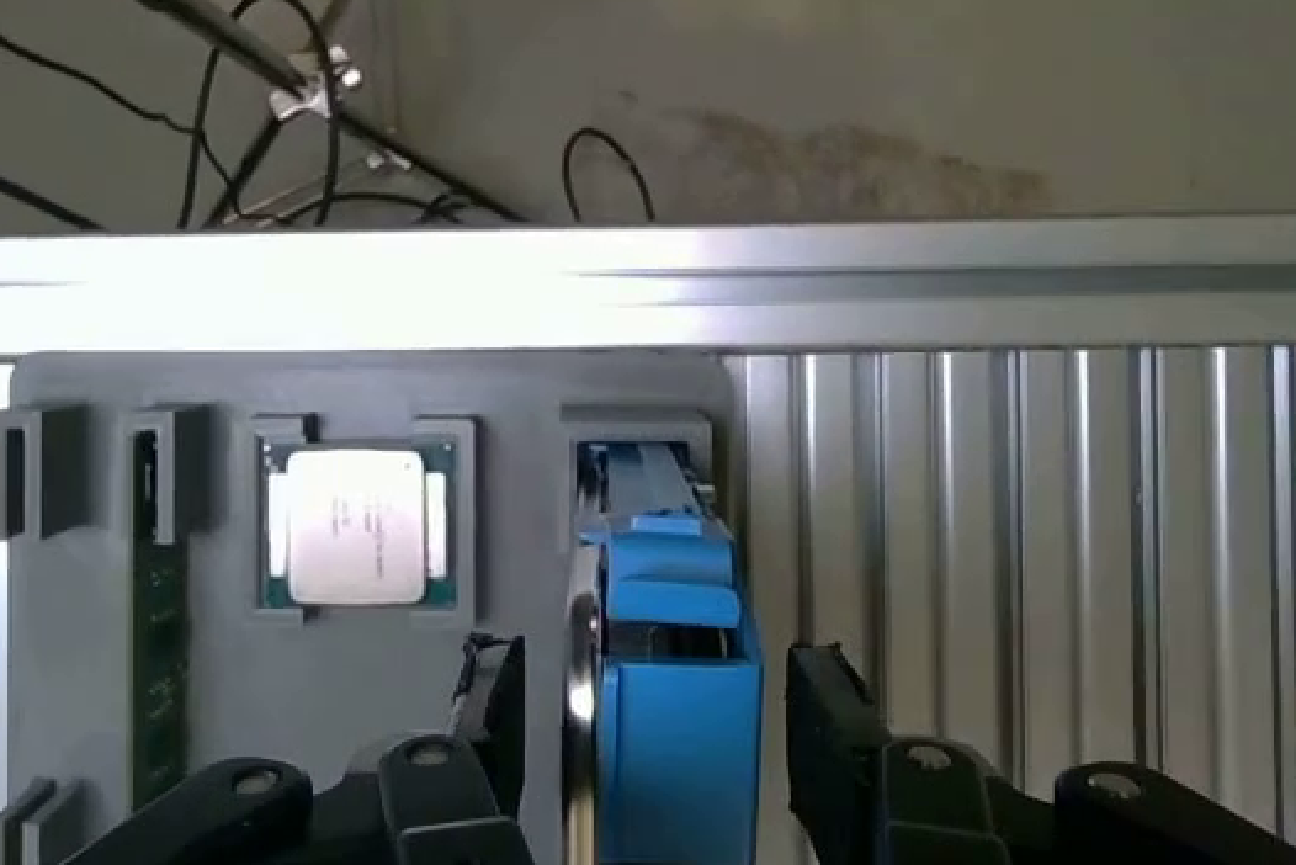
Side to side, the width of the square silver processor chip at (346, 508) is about 4.4cm.
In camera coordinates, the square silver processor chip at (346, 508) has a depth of 26.2cm.
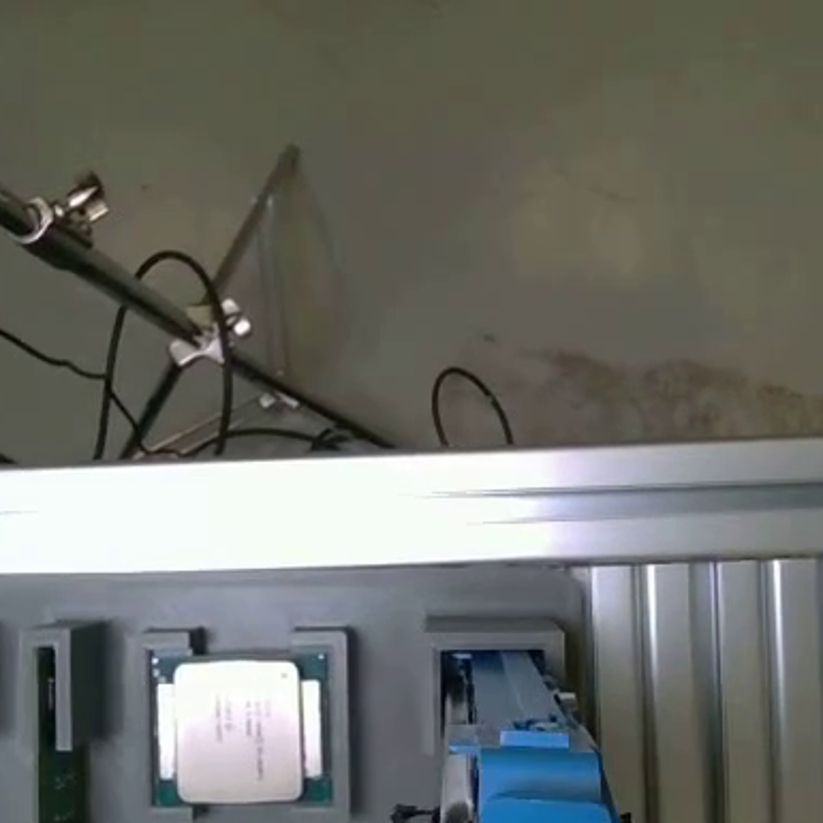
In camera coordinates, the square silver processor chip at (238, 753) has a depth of 24.8cm.
